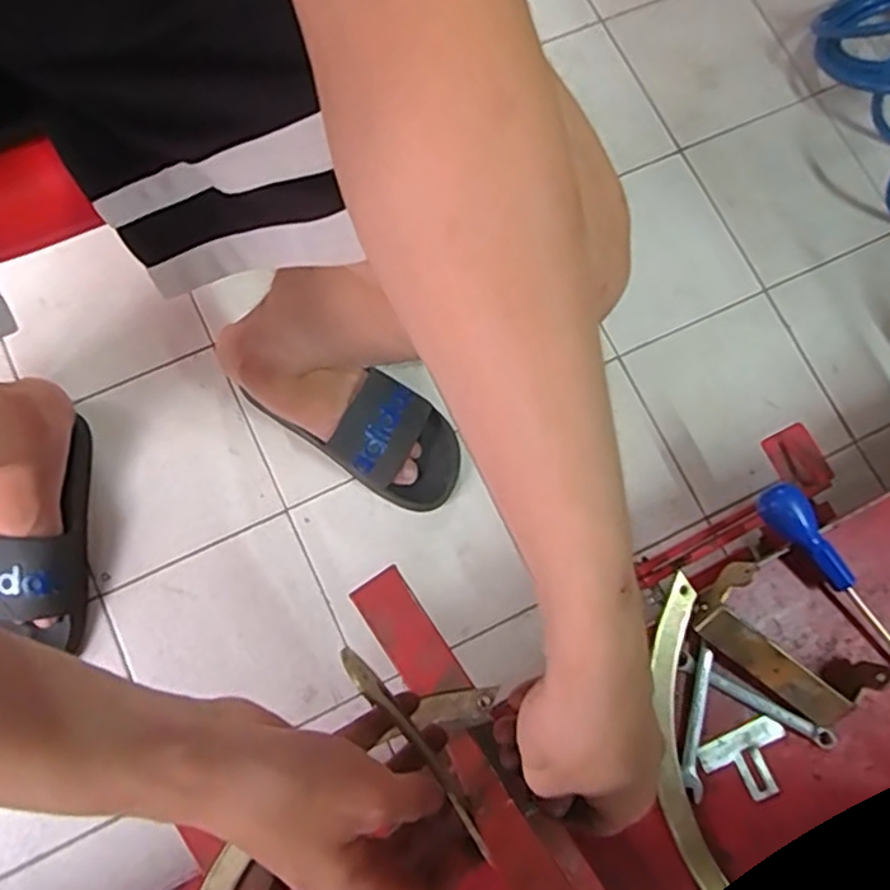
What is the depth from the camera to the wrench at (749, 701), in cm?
53.9
